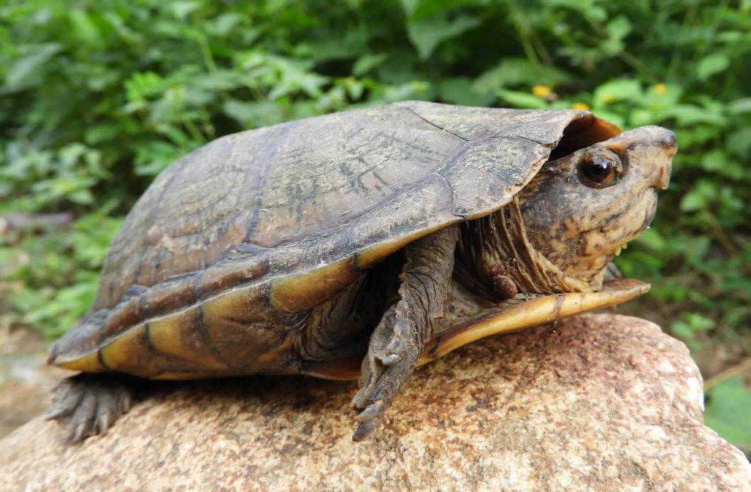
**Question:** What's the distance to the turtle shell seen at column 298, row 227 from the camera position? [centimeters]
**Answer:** 15.3

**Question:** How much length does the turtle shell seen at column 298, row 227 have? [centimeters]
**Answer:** 14.2

